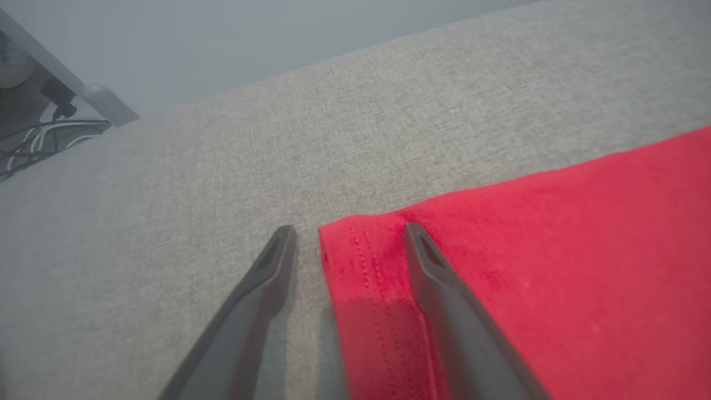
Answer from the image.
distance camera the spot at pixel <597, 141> approx. 112 millimeters
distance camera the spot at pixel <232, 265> approx. 105 millimeters
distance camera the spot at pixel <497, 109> approx. 128 millimeters
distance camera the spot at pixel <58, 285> approx. 110 millimeters
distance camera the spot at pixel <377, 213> approx. 108 millimeters
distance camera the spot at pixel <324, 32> approx. 404 millimeters
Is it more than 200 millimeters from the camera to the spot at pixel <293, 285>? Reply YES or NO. NO
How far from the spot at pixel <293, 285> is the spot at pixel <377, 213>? approx. 41 millimeters
